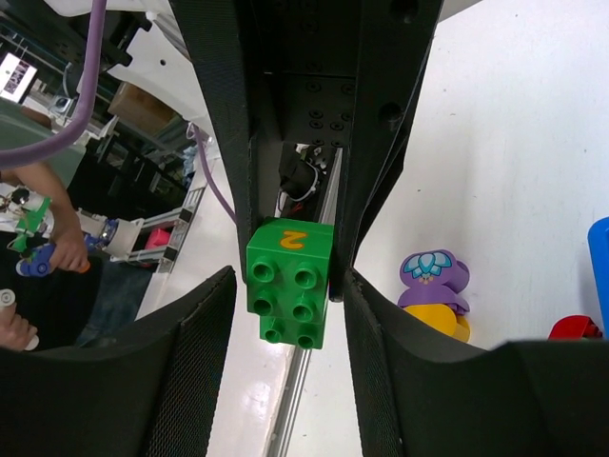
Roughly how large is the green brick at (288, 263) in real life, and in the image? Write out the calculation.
True size ≈ 5.2 cm
Endpoints: (281, 341), (292, 220)
Size in the image = √((292 − 281)² + (341 − 220)²) = 121 px
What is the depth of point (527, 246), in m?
0.353
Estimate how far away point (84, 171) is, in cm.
206.9
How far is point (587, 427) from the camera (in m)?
0.030
